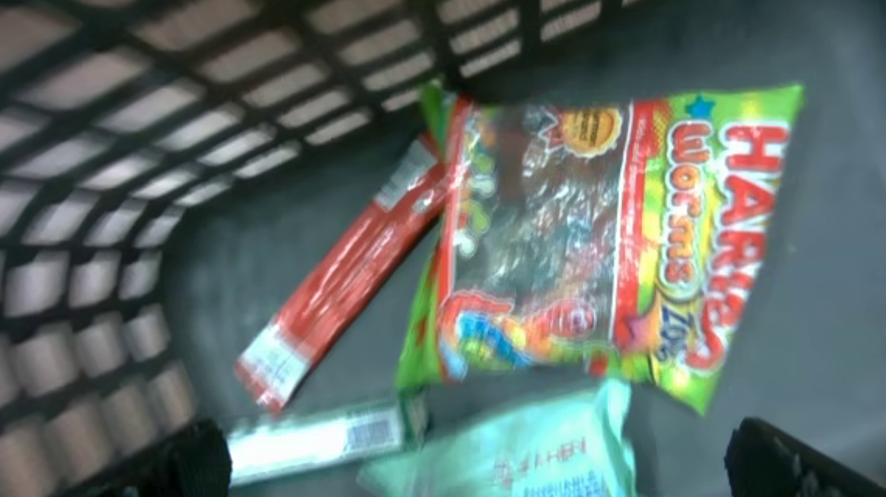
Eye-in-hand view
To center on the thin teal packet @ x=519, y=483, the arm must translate right.
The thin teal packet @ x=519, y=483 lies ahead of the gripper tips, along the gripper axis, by 8.5 centimeters.
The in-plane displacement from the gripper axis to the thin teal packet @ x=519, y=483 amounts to 1.7 centimeters right and 10.8 centimeters down.
